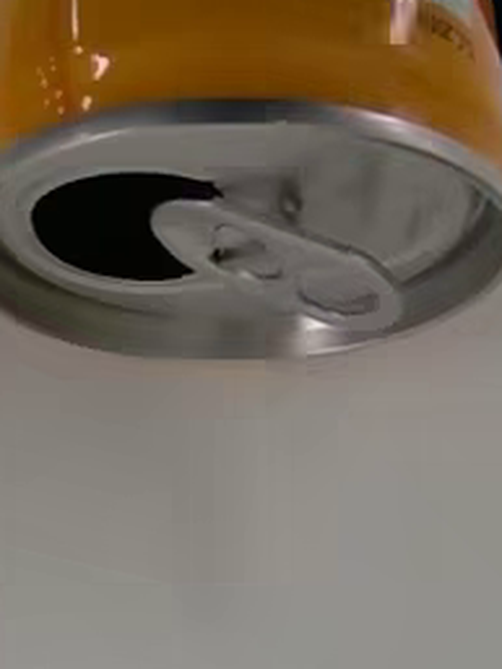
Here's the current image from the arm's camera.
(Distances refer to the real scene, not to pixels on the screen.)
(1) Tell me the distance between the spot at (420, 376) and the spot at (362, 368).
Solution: Just about 0.008 m.
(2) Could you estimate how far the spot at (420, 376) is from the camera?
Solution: That's 0.140 m.
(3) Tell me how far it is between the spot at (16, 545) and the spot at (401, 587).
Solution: ~0.050 m
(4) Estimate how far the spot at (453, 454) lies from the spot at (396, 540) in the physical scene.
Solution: The distance is about 0.014 m.
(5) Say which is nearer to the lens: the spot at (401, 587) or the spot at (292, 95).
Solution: The spot at (292, 95) is nearer the lens.
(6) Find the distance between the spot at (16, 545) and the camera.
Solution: About 0.127 m from the camera.
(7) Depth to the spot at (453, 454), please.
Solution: Roughly 0.138 m from the viewpoint.
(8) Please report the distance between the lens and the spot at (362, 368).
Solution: Somewhere near 0.139 m.
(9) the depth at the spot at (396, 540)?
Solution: 0.134 m, roughly.
